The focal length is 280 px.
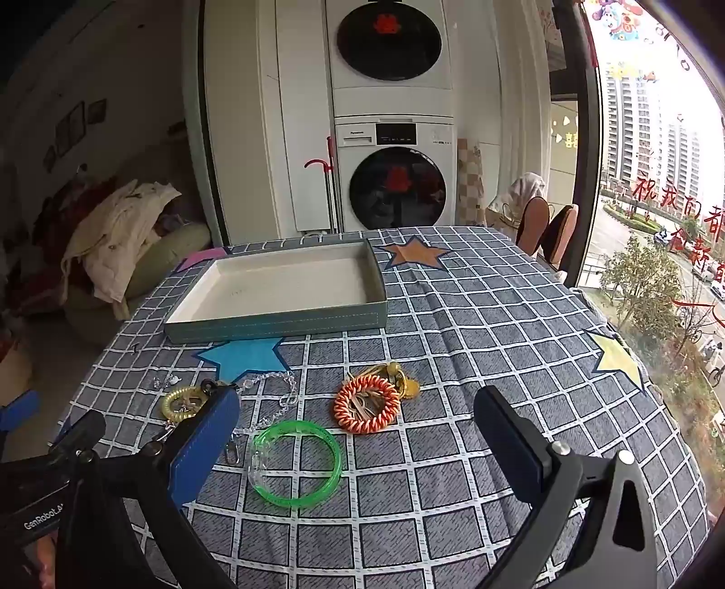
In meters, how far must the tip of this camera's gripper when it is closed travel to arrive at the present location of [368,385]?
0.113

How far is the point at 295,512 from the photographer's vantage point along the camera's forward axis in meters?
0.157

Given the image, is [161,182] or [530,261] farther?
[161,182]

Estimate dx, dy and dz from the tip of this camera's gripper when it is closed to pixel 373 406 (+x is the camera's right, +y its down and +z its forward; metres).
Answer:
(0.015, 0.049, 0.106)

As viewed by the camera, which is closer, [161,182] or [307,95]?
[307,95]

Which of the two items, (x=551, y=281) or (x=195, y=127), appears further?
(x=195, y=127)

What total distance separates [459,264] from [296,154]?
1175mm

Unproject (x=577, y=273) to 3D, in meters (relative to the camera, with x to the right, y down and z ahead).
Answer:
(1.024, -0.166, 0.976)

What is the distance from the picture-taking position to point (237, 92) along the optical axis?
81.1cm

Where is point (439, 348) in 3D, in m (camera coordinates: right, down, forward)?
(0.090, 0.042, 0.288)

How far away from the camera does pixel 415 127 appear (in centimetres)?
112.3

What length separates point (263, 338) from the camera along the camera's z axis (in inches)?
12.73

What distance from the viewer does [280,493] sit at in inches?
6.64

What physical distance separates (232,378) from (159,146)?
187.0 cm

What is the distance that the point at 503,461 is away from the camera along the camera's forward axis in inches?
2.93

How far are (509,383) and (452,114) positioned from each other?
136.9cm

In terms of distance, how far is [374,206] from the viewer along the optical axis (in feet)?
4.460

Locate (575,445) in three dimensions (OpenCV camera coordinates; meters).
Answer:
(0.194, 0.119, 0.165)

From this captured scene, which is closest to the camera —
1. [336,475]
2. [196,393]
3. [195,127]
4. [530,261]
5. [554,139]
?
[336,475]

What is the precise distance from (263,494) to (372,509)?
0.077 m

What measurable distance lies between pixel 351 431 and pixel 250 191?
1145 mm

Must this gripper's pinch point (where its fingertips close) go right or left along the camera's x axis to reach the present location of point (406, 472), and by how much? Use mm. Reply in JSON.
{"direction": "right", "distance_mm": 37}

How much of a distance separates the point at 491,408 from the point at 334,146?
4.439 ft

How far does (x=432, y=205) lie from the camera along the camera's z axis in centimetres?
134.1

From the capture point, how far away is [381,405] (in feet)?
0.771

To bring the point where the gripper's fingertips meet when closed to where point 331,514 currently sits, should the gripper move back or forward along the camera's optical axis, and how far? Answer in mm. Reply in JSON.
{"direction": "forward", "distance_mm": 27}

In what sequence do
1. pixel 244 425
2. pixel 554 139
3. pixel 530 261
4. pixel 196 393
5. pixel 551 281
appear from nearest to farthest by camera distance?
pixel 244 425 → pixel 196 393 → pixel 551 281 → pixel 530 261 → pixel 554 139
